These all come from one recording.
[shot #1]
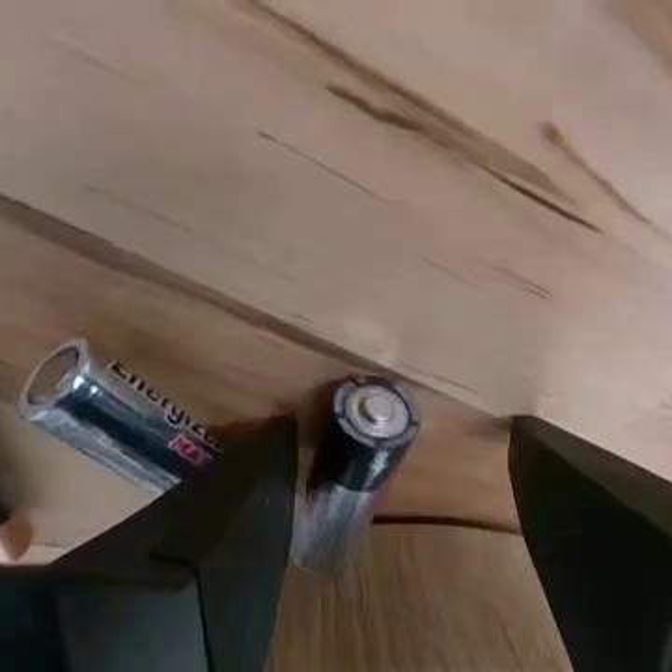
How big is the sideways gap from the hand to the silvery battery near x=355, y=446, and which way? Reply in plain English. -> For the fingers to line up with the silvery battery near x=355, y=446, the hand should shift 0.4 inches to the left.
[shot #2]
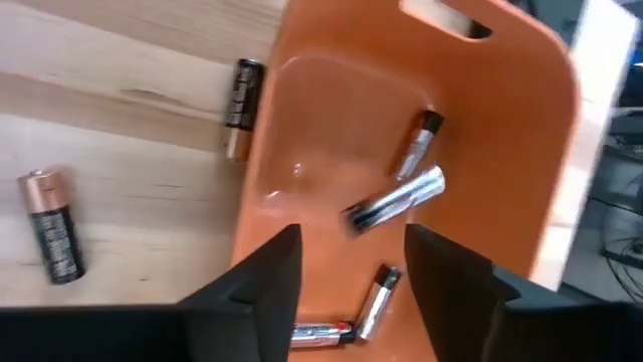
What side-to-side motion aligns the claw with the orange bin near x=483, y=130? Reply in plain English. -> The left/right displacement of the orange bin near x=483, y=130 relative to the tool tip is 3.3 inches to the right.
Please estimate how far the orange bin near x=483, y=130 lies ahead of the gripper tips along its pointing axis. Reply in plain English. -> The approach-axis offset between the TCP and the orange bin near x=483, y=130 is 4.0 inches.
